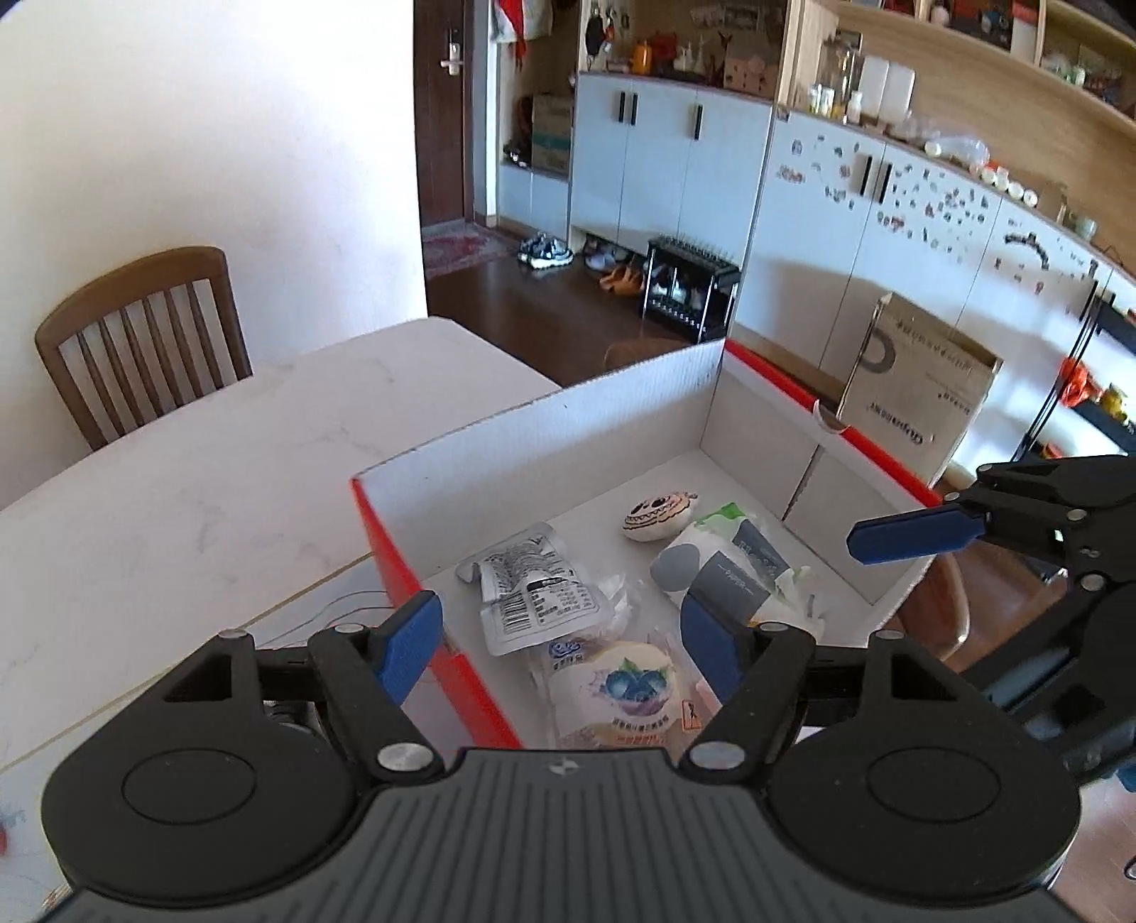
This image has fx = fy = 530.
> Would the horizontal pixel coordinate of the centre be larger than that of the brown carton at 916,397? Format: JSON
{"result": "no"}
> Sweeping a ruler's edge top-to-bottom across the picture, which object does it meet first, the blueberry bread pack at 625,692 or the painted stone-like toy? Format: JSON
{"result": "the painted stone-like toy"}
